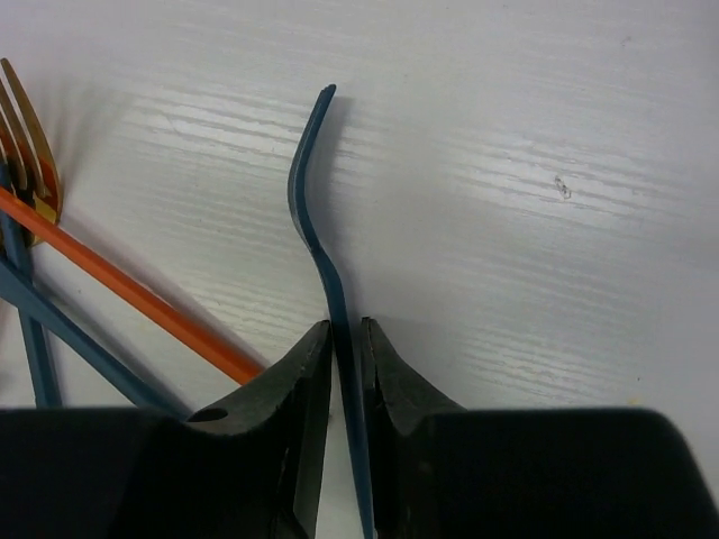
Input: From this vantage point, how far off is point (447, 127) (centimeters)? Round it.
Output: 13 centimeters from the camera.
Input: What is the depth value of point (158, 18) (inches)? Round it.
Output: It's about 5 inches away.
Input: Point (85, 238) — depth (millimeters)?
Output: About 152 millimeters from the camera.
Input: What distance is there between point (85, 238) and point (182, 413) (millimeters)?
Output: roughly 71 millimeters
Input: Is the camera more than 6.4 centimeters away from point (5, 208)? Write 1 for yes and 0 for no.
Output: 1
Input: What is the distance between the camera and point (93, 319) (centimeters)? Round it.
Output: It's 16 centimeters away.
